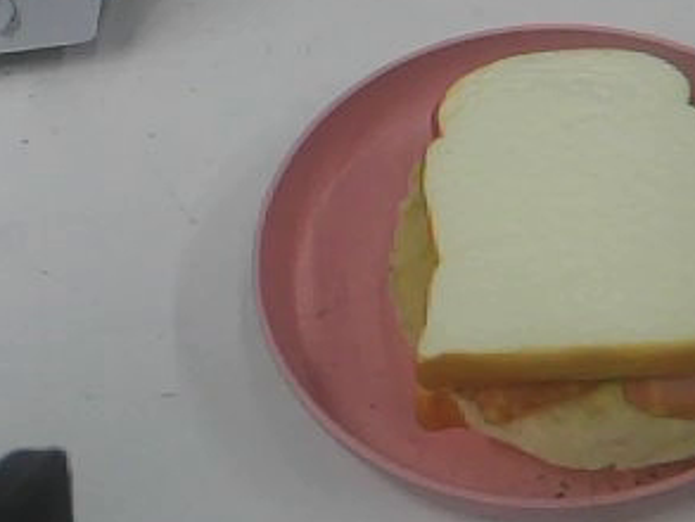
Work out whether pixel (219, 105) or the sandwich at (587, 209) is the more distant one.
pixel (219, 105)
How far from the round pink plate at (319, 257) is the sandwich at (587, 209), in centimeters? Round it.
around 11 cm
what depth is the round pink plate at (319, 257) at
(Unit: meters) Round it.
around 0.45 m
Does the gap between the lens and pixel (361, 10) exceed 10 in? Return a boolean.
true
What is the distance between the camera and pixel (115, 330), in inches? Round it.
around 18 in
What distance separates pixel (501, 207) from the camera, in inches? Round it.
around 16 in
